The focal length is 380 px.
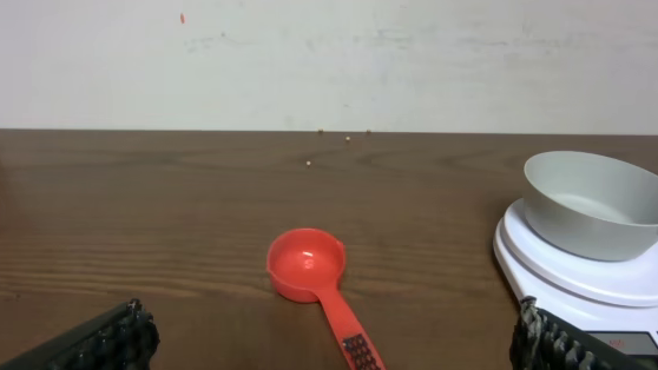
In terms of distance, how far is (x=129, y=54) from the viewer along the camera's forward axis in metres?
0.565

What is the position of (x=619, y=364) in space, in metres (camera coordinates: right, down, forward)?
(0.051, 0.032, 0.065)

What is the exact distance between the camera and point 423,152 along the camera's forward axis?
55.1 cm

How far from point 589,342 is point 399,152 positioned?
0.486 m

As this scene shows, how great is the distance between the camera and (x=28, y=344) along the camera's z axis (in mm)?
279

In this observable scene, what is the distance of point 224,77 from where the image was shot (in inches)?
22.84

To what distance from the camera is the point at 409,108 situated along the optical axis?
602mm

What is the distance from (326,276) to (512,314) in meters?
0.154

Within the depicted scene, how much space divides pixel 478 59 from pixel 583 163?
26.2 cm

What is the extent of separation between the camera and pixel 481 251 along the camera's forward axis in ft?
1.198

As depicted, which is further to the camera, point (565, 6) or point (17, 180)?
point (565, 6)

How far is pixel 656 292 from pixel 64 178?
2.031ft

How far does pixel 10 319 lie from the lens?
0.976 ft

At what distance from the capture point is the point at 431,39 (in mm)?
548

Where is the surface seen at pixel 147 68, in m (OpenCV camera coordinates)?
(-0.268, -0.172, 0.575)

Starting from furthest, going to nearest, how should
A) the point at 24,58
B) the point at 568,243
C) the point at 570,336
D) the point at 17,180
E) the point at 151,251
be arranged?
the point at 24,58, the point at 17,180, the point at 151,251, the point at 568,243, the point at 570,336

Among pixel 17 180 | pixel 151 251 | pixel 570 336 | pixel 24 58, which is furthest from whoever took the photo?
pixel 24 58

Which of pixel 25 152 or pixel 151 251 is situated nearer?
pixel 151 251

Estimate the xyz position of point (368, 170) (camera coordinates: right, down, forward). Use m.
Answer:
(0.052, -0.019, 0.505)

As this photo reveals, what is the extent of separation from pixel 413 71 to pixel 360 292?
0.375m

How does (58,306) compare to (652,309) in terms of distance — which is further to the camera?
(58,306)

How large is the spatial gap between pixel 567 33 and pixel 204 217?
1.813 feet

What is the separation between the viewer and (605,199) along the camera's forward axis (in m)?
0.355
